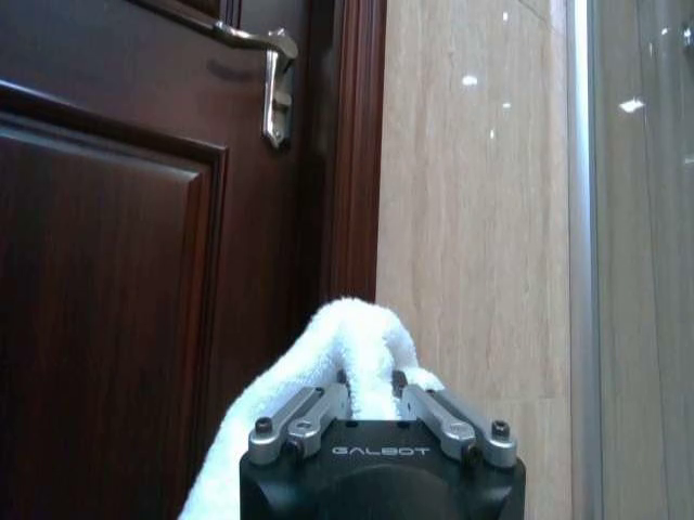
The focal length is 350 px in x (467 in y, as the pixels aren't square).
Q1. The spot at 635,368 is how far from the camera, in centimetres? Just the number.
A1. 64.2

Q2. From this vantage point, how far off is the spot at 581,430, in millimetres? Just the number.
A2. 677

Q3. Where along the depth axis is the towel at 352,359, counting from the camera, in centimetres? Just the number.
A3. 19.7

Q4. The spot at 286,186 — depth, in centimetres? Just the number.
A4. 55.2

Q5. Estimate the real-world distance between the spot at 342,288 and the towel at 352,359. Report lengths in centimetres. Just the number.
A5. 26.2

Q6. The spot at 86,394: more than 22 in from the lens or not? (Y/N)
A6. N

